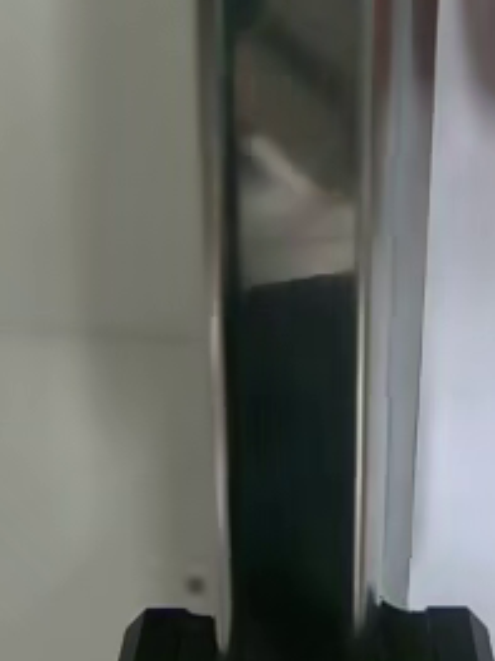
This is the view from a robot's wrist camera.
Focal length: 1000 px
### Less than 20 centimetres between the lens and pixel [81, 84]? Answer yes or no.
yes

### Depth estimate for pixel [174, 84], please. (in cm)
That's 11.5 centimetres.

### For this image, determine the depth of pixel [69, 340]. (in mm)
It's 130 millimetres away.

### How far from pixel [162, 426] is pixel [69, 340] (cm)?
I'd say 1.7 centimetres.

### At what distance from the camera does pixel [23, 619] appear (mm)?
It's about 152 millimetres away.

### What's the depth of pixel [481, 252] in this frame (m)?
Estimated at 0.121 metres.

